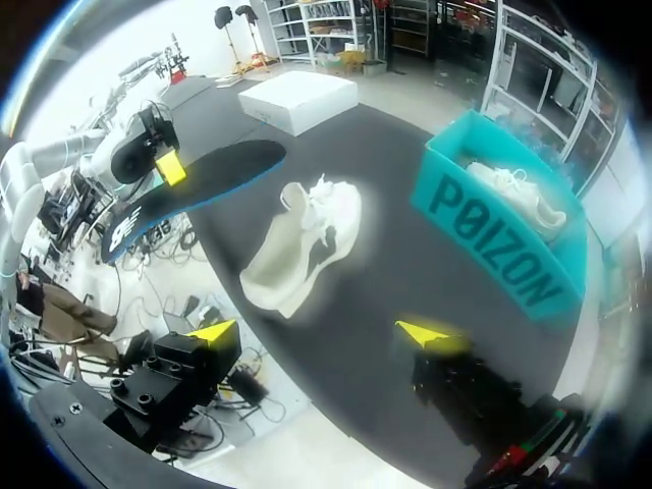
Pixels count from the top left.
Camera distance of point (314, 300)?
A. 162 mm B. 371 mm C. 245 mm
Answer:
B
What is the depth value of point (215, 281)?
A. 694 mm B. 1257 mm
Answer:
B
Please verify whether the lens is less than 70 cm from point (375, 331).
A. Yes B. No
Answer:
A
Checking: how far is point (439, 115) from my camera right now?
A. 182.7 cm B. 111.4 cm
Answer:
A
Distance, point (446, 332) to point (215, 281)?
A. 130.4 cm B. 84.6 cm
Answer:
A
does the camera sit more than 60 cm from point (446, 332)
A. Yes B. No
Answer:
B
